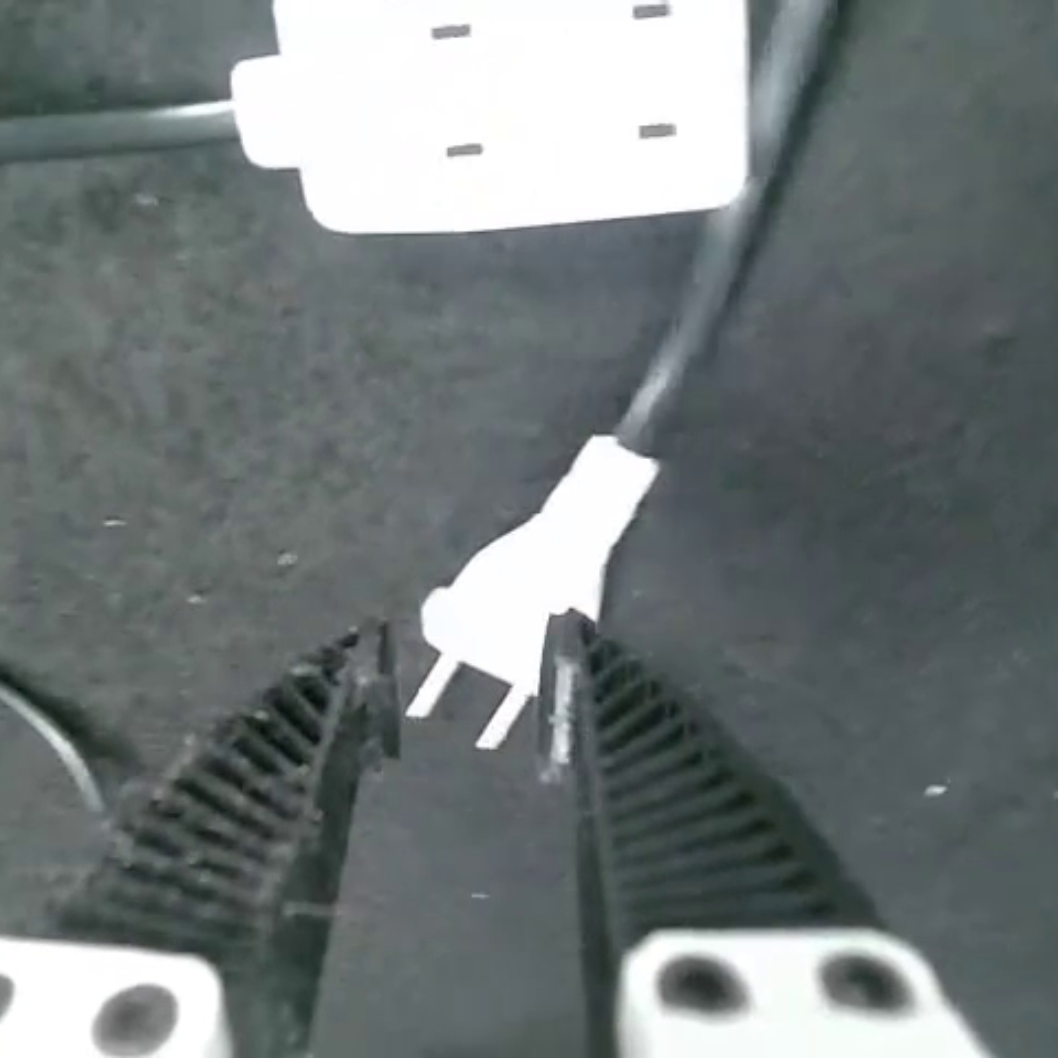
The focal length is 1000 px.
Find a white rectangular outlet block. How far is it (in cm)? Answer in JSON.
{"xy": [428, 115], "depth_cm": 10.9}
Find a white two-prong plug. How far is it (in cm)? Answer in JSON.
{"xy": [486, 622], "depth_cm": 15.7}
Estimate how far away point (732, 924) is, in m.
0.083
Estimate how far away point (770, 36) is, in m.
0.122
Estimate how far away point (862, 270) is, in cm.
13.3
